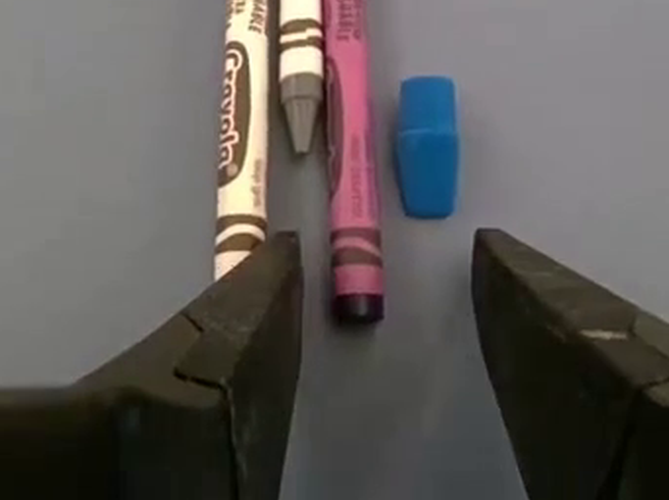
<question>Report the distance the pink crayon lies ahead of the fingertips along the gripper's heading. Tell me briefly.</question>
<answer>About 1.6 cm.</answer>
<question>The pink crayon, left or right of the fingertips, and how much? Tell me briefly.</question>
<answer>Estimate: 0.7 cm to the left.</answer>
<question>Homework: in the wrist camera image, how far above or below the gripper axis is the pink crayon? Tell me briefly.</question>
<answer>Roughly 2.5 cm up.</answer>
